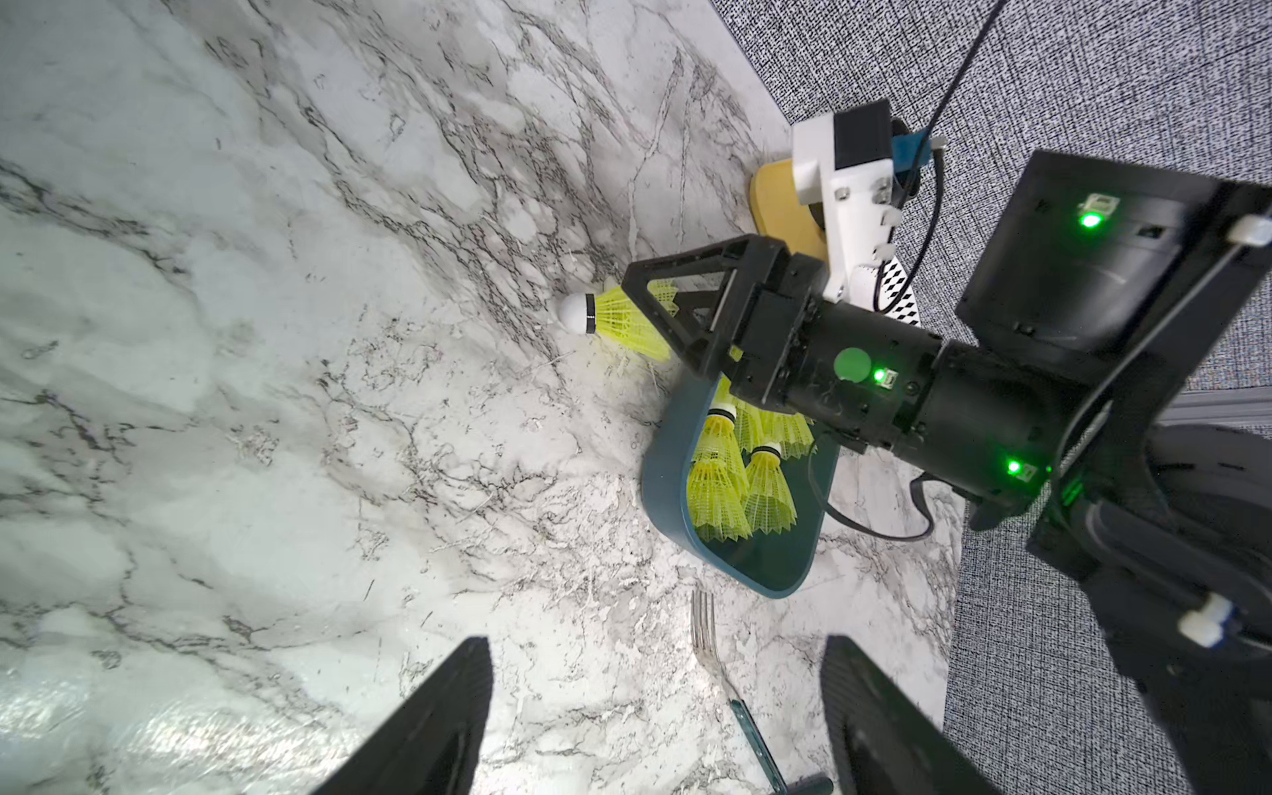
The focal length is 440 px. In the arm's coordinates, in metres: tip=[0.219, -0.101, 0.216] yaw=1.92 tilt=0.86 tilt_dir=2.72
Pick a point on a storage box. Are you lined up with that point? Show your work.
Storage box: pixel (663, 474)
Going straight down, the gripper lands at: (421, 532)
Offset right in the picture ≈ 0.146 m
Offset up in the picture ≈ 0.029 m
Picture right, in the arm's axes = (cos(yaw), sin(yaw)) = (cos(1.92), sin(1.92)) = (-0.342, 0.940)
Picture up, in the arm's axes = (-sin(yaw), cos(yaw)) = (-0.940, -0.342)
Move = offset right · picture right + offset up · picture up = 0.146 · (-0.342, 0.940) + 0.029 · (-0.940, -0.342) = (-0.077, 0.127) m
Goal = tip + move = (0.219, -0.101) + (-0.077, 0.127) = (0.142, 0.026) m
Distance to move = √((-0.077)² + 0.127²) = 0.149 m
Lined up (within 0.02 m)? 0.149 ≥ 0.02, so no
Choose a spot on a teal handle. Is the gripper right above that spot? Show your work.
Teal handle: pixel (752, 733)
Going straight down, the gripper lands at: (421, 532)
Offset right in the picture ≈ 0.274 m
Offset up in the picture ≈ -0.189 m
Picture right, in the arm's axes = (cos(yaw), sin(yaw)) = (cos(1.92), sin(1.92)) = (-0.342, 0.940)
Picture up, in the arm's axes = (-sin(yaw), cos(yaw)) = (-0.940, -0.342)
Move = offset right · picture right + offset up · picture up = 0.274 · (-0.342, 0.940) + (-0.189) · (-0.940, -0.342) = (0.084, 0.322) m
Goal = tip + move = (0.219, -0.101) + (0.084, 0.322) = (0.303, 0.221) m
Distance to move = √(0.084² + 0.322²) = 0.333 m
Lined up (within 0.02 m)? 0.333 ≥ 0.02, so no
